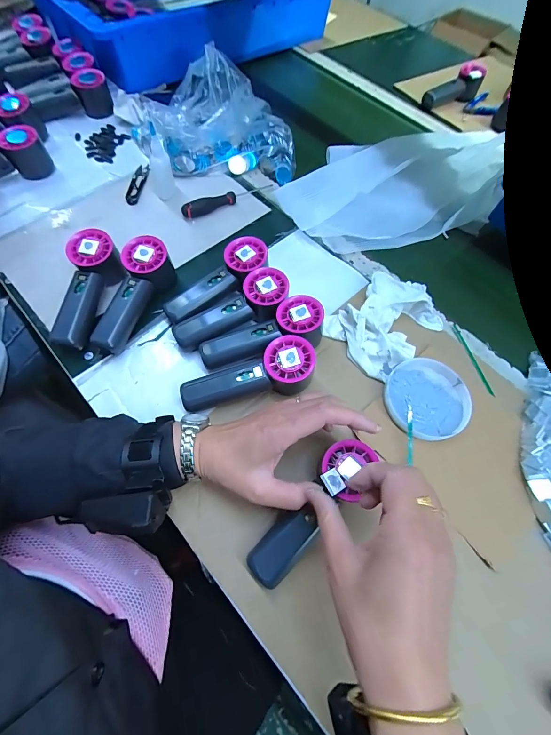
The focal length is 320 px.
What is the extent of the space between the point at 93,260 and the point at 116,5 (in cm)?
75.7

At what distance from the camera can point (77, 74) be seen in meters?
0.588

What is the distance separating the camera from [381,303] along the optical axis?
1.444 feet

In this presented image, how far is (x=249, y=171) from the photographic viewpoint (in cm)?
57.8

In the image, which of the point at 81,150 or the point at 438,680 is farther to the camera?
the point at 81,150

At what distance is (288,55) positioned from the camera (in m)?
0.815

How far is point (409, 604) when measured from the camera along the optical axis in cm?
19.1

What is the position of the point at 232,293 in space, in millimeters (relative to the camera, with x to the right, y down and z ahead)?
(-56, -95, 412)

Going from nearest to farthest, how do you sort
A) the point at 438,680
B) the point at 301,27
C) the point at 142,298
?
the point at 438,680 → the point at 142,298 → the point at 301,27

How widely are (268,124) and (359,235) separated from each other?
278mm

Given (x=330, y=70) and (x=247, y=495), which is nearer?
(x=247, y=495)

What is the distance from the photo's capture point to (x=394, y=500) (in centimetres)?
21.6

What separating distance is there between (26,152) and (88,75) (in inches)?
8.47

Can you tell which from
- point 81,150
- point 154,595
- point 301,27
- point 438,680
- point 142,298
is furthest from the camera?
point 301,27

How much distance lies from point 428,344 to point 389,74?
41.52 inches

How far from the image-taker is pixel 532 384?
426 millimetres

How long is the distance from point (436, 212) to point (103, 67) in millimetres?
699

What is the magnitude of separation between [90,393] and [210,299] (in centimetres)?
18.4

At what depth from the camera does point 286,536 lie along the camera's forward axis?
301 millimetres

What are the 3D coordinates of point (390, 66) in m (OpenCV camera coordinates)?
(0.350, -0.916, 0.978)

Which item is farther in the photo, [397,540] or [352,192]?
[352,192]

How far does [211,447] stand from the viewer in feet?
0.973

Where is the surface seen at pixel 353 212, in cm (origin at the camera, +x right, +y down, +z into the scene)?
(12.5, -24.7, 51.1)
